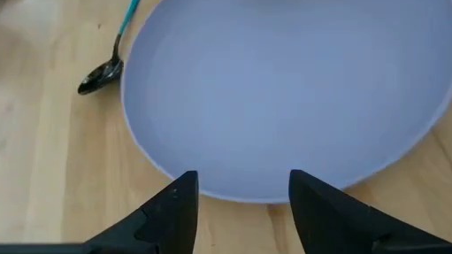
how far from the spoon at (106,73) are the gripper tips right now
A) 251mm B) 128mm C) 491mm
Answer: A)
